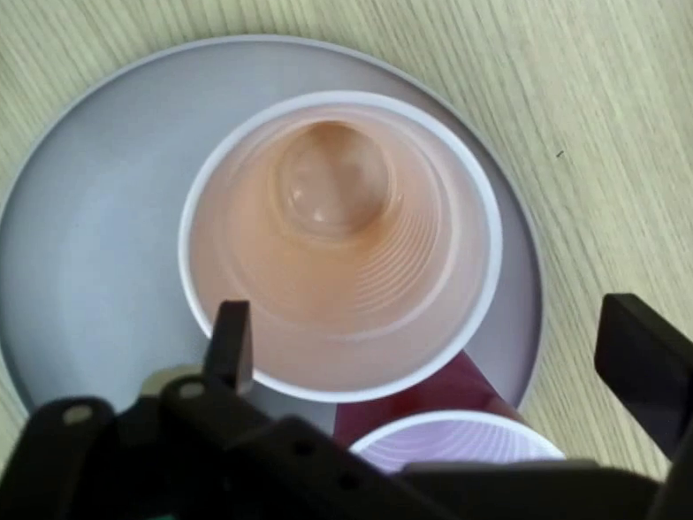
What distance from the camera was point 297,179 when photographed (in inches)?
11.61

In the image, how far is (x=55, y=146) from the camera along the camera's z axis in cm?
28.8

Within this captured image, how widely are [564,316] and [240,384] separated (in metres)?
0.23

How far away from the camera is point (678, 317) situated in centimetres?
32.5

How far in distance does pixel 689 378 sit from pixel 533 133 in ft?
0.60

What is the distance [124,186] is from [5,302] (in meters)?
0.08

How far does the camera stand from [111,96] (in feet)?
0.93

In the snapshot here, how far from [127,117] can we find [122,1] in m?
0.05

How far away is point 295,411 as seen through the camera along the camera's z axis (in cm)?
32.7

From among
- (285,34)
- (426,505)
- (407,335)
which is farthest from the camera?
(285,34)

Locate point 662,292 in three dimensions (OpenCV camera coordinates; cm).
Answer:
(15.0, 1.5, 32.1)

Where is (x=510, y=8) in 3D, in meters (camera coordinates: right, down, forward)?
(0.069, -0.106, 0.278)

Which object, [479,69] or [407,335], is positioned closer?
[407,335]

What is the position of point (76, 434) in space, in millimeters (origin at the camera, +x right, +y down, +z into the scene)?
(-43, 28, 100)

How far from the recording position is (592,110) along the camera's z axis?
0.29 m

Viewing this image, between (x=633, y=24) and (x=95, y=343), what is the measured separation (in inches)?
11.26

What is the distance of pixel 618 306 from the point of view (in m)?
0.16

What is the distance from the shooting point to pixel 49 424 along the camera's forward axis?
0.335 ft

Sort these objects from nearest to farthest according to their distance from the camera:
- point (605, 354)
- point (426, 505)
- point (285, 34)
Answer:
point (426, 505)
point (605, 354)
point (285, 34)

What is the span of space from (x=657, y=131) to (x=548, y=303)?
0.298 ft

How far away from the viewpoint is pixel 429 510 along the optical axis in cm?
7.9

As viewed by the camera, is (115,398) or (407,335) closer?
(407,335)
